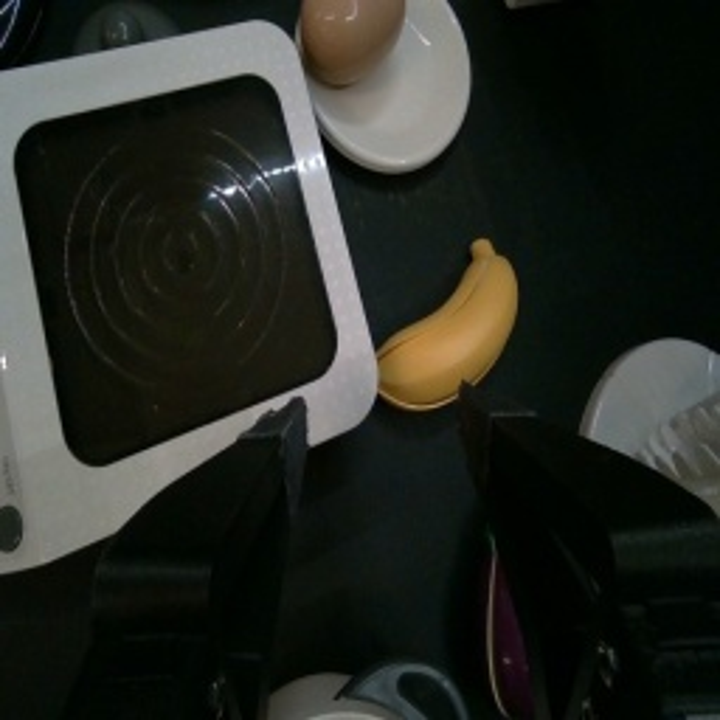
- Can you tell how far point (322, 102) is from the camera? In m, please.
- Approx. 0.229 meters
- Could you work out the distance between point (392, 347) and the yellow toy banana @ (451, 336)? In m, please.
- Approx. 0.029 meters
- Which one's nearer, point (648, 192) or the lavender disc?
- I can't spot any lavender disc.
